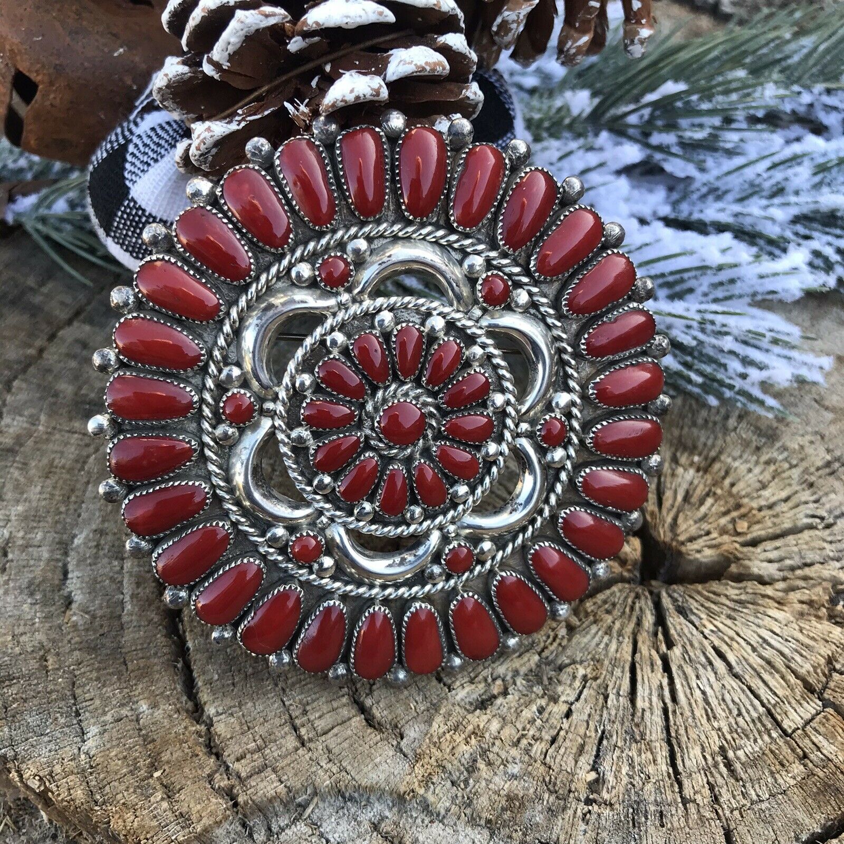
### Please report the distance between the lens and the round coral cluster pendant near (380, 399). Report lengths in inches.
6.7 in or so.

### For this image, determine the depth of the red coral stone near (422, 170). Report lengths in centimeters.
It's roughly 16.6 cm from the lens.

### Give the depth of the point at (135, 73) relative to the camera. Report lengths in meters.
Roughly 0.193 m.

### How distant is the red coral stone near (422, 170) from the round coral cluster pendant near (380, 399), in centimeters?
Best guess: 3.2 cm.

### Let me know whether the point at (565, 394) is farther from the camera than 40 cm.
no

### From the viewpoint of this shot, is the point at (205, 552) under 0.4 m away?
yes

